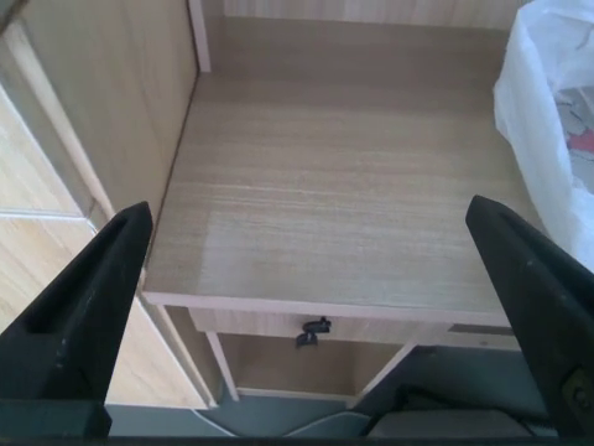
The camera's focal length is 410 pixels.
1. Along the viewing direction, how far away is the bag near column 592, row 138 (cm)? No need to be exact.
roughly 53 centimeters
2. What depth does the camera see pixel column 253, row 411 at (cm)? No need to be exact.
roughly 97 centimeters
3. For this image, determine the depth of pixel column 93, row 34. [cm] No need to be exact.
roughly 26 centimeters
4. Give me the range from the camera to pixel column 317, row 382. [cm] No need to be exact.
roughly 92 centimeters
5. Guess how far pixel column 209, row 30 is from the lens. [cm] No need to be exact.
roughly 52 centimeters
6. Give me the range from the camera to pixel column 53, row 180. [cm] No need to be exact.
roughly 25 centimeters
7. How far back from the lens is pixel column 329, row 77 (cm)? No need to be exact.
roughly 57 centimeters
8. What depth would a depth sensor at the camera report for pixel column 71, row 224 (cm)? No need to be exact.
roughly 28 centimeters
